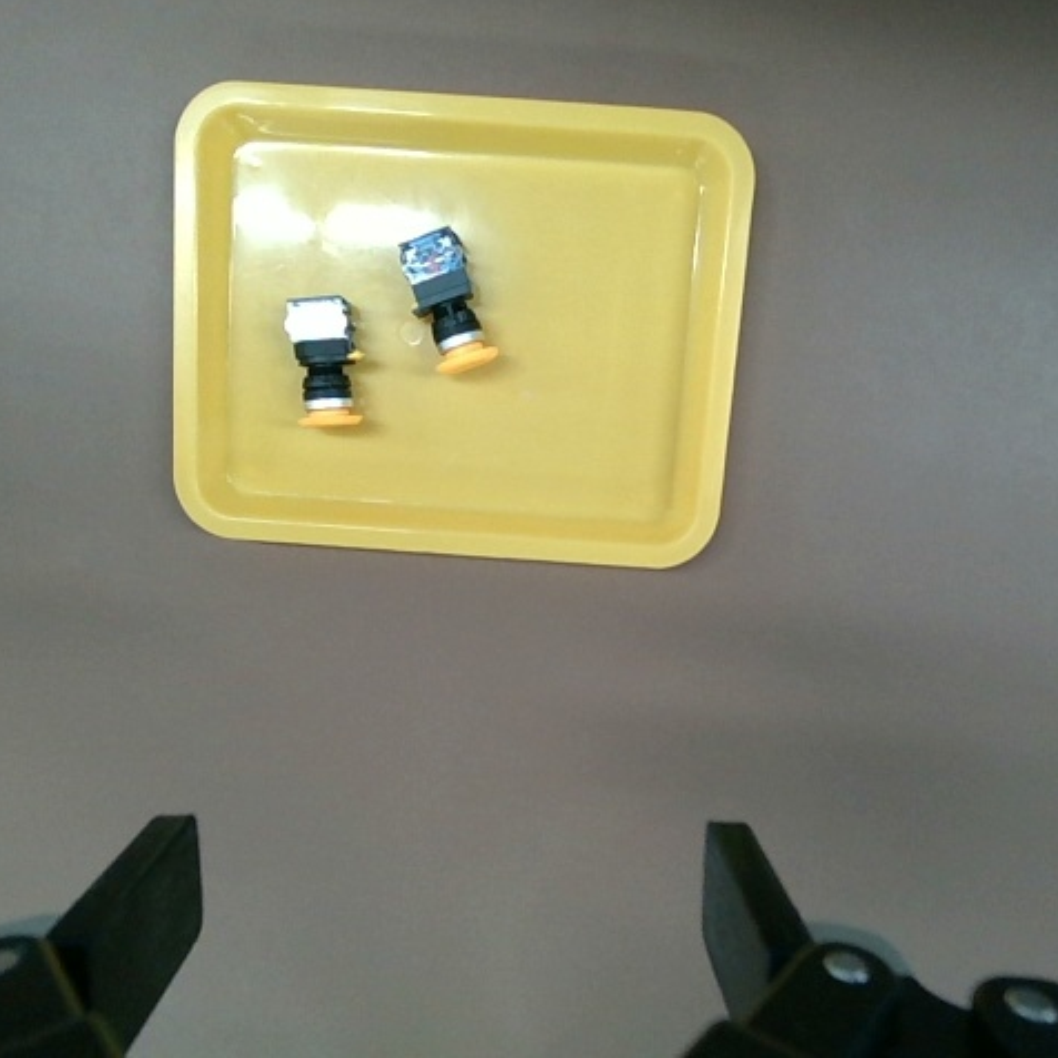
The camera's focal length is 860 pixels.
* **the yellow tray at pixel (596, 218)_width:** 13 inches
